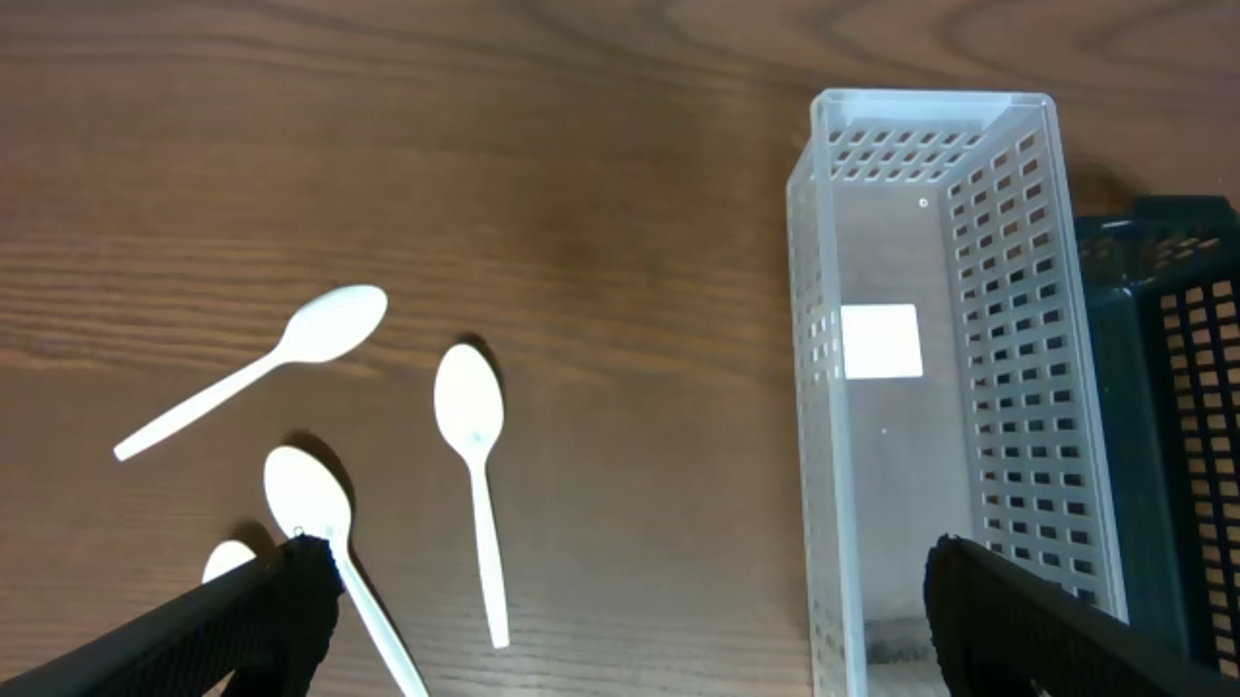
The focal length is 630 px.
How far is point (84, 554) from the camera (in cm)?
34.1
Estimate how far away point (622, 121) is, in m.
0.402
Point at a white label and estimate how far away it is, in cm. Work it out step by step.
Pixel: (882, 339)
Edges: (881, 304), (881, 378)
Size in pixels = 378 - 304 = 74 px
Real size ≈ 4.6 cm
Depth = focal length × real size / size in pixels = 630 × 4.6 / 74 = 39.2 cm
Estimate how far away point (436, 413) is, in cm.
35.9
